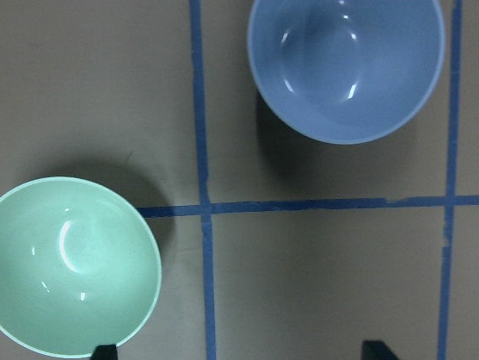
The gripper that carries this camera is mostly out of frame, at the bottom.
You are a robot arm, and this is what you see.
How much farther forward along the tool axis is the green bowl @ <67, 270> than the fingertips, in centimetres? 22.0 centimetres
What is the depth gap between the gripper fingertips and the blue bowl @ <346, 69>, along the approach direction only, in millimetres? 220 millimetres
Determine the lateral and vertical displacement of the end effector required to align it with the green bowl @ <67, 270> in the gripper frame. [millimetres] left 147 millimetres, down 28 millimetres
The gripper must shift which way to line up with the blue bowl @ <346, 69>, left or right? right
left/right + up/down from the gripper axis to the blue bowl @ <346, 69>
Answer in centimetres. right 11.2 centimetres, up 15.9 centimetres
